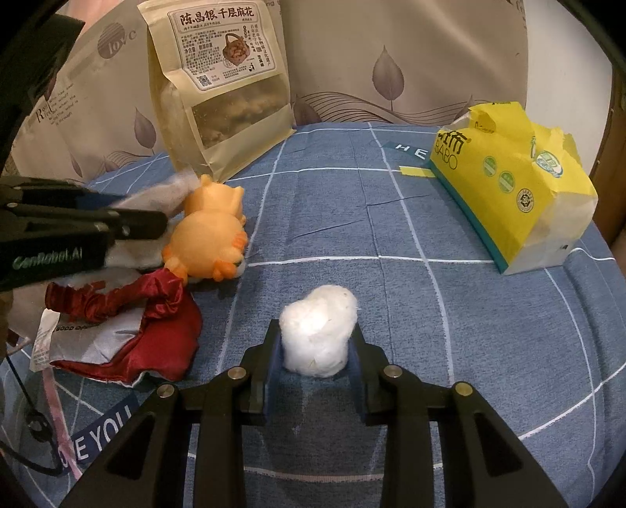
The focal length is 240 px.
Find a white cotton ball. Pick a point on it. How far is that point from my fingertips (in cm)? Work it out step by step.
Where the fingertips would meet: at (313, 331), depth: about 12.9 cm
White cotton ball: at (318, 323), depth: about 10.1 cm
Forward = object depth - fingertip depth = 10.1 - 12.9 = -2.8 cm
Right of the fingertips: about 0.2 cm
Down from the fingertips: about -1.2 cm
Distance = sqrt(forward^2 + right^2 + down^2) = sqrt((-2.8)^2 + 0.2^2 + (-1.2)^2) = 3.1 cm
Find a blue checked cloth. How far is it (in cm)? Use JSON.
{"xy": [331, 210], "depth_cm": 19.0}
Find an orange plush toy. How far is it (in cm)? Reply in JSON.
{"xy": [207, 244], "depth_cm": 12.9}
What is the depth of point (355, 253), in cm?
15.8
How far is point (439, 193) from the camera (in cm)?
19.9
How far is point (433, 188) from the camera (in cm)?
20.6
